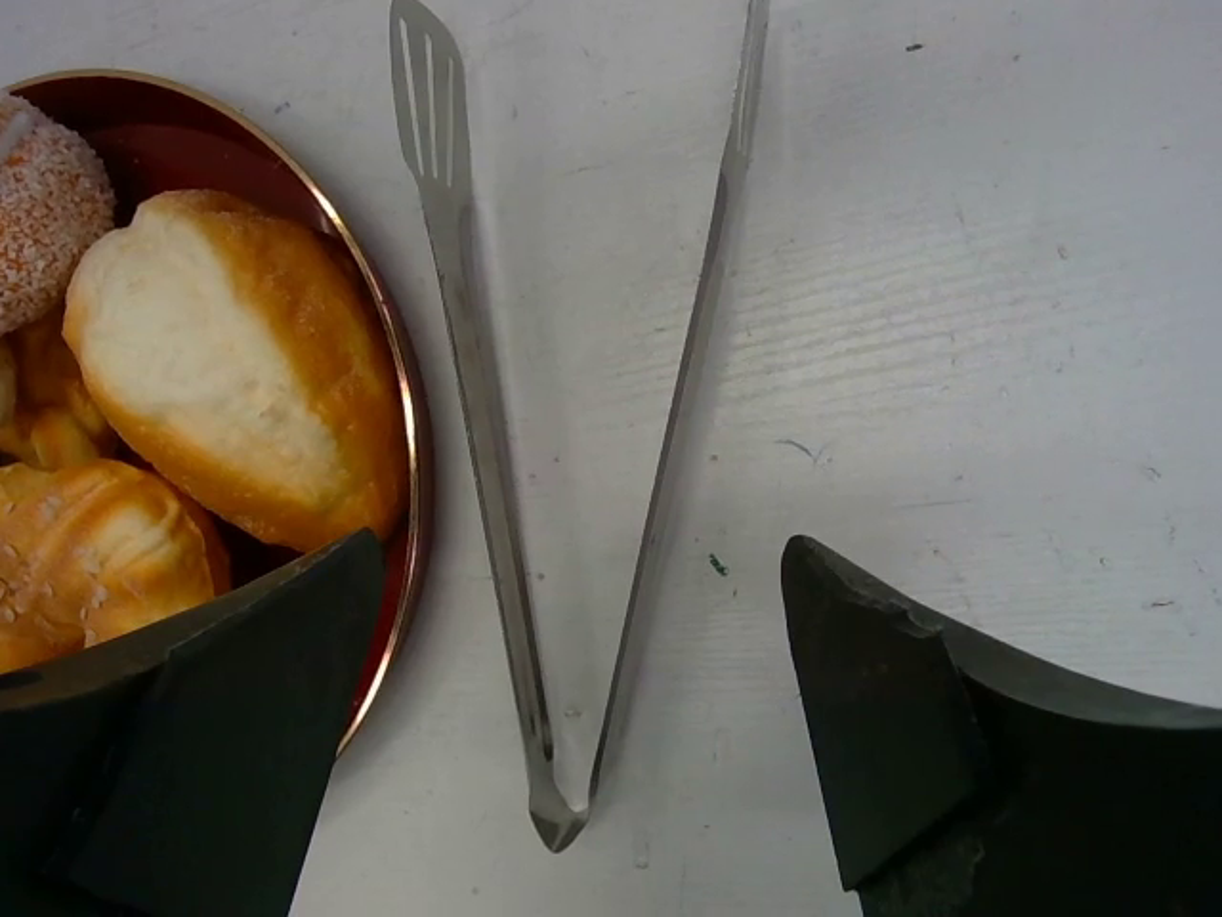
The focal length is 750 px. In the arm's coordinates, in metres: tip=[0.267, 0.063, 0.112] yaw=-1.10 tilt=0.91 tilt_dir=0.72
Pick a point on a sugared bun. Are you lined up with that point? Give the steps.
Sugared bun: pixel (58, 199)
Going straight down, the gripper lands at: (685, 516)
Error right in the picture ≈ -0.209 m
Error up in the picture ≈ 0.105 m
Picture right, in the arm's axes = (cos(yaw), sin(yaw)) = (cos(-1.10), sin(-1.10)) = (0.454, -0.891)
Picture up, in the arm's axes = (-sin(yaw), cos(yaw)) = (0.891, 0.454)
Move = error right × picture right + error up × picture up = -0.209 × (0.454, -0.891) + 0.105 × (0.891, 0.454) = (-0.001, 0.234) m
Target = tip + move = (0.267, 0.063) + (-0.001, 0.234) = (0.266, 0.297) m
Length of the move = √((-0.001)² + 0.234²) = 0.234 m
Lined up (within 0.02 m)? 0.234 ≥ 0.02, so no
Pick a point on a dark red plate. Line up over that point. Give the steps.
Dark red plate: pixel (163, 138)
Going straight down, the gripper lands at: (685, 516)
Error right in the picture ≈ -0.211 m
Error up in the picture ≈ 0.145 m
Picture right, in the arm's axes = (cos(yaw), sin(yaw)) = (cos(-1.10), sin(-1.10)) = (0.454, -0.891)
Picture up, in the arm's axes = (-sin(yaw), cos(yaw)) = (0.891, 0.454)
Move = error right × picture right + error up × picture up = -0.211 × (0.454, -0.891) + 0.145 × (0.891, 0.454) = (0.033, 0.254) m
Target = tip + move = (0.267, 0.063) + (0.033, 0.254) = (0.300, 0.317) m
Length of the move = √(0.033² + 0.254²) = 0.256 m
Lined up already (within 0.02 m)? 0.256 ≥ 0.02, so no
